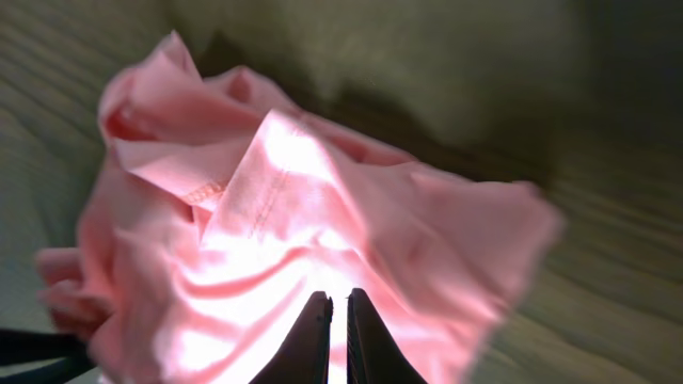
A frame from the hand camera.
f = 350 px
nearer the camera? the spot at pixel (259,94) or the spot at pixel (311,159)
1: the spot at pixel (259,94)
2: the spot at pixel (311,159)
2
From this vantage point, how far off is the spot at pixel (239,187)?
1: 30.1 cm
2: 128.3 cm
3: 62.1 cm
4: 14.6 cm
4
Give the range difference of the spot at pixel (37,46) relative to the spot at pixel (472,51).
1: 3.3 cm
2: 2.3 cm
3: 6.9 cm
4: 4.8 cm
4
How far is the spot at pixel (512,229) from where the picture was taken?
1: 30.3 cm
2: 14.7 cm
2
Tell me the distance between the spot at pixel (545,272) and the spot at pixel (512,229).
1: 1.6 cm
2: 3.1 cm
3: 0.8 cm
2
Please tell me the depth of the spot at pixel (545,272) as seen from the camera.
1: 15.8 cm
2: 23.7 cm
1
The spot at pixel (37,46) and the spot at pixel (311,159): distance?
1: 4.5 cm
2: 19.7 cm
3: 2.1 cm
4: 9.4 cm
2
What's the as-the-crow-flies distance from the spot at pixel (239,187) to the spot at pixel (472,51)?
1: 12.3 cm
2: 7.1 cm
1
